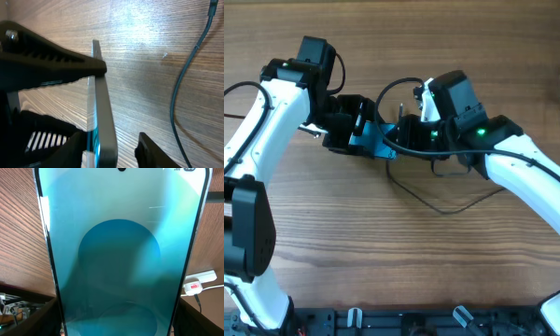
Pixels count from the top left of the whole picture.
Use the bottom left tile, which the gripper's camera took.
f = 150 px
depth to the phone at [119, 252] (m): 0.074
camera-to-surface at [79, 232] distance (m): 0.071
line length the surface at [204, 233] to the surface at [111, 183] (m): 0.256
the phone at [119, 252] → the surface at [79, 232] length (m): 0.021
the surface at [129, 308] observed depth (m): 0.089
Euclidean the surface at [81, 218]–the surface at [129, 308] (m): 0.058
